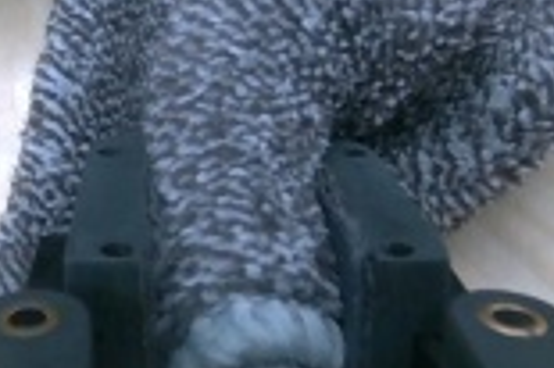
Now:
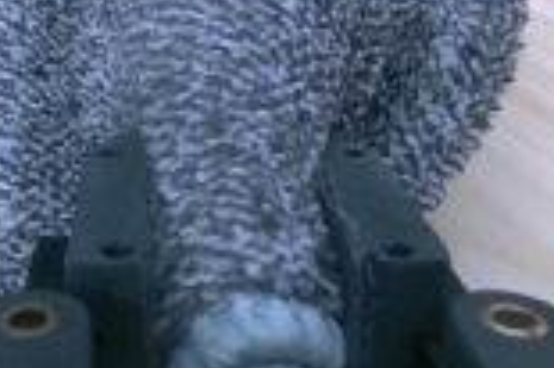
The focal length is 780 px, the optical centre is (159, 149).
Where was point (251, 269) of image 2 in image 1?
moved
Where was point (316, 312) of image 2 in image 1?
moved
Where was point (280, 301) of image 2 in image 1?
moved
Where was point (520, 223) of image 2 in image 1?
out of view
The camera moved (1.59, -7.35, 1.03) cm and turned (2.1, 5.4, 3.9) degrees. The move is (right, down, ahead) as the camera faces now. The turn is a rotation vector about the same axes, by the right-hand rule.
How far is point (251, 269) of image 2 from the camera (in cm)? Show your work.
Same point in image 1: it moved, so can't triangulate
Estimated depth ≈ 7.7 cm
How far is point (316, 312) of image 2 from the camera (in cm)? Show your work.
Same point in image 1: it moved, so can't triangulate
Estimated depth ≈ 7.7 cm
